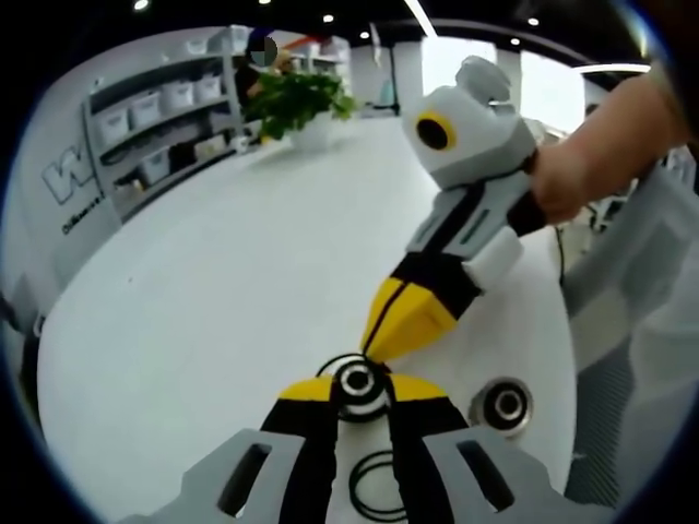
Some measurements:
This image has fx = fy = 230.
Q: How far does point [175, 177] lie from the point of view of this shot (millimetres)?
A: Approx. 1394 mm.
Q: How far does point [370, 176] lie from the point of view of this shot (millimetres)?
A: Approx. 429 mm.
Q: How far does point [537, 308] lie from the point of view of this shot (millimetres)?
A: Approx. 166 mm.
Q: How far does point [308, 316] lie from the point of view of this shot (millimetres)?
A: Approx. 190 mm.
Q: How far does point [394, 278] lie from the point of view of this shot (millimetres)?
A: Approx. 140 mm.
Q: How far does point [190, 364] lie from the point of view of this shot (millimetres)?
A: Approx. 154 mm.
